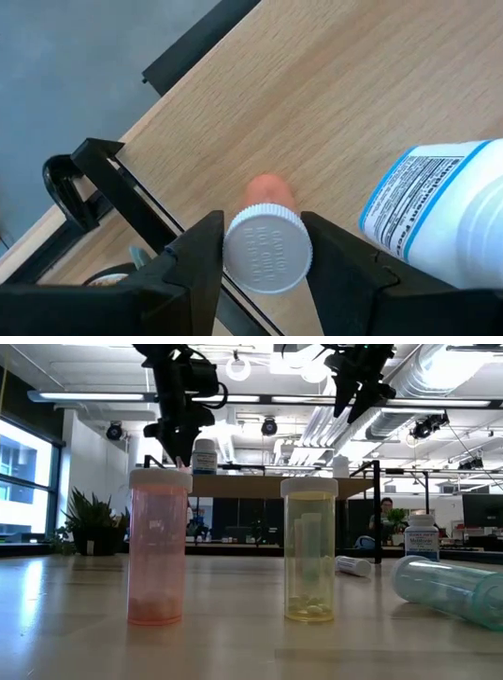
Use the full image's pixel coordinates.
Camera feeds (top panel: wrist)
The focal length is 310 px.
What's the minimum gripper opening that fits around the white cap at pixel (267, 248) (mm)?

roughly 25 mm

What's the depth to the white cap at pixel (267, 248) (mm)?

Maybe 88 mm.

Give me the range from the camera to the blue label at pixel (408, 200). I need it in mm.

Around 94 mm.

